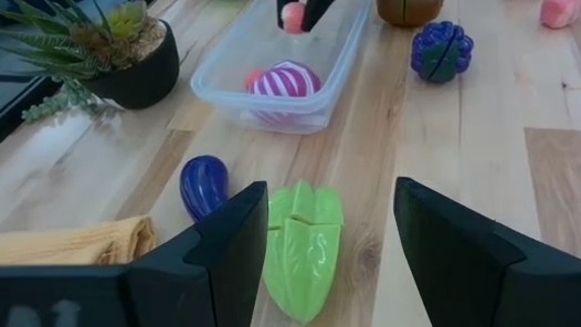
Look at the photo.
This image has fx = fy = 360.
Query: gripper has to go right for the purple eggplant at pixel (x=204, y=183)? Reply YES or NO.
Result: NO
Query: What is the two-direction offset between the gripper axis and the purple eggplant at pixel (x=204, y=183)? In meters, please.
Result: left: 0.073 m, then down: 0.061 m
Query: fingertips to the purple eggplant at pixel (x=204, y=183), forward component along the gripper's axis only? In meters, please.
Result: 0.123 m
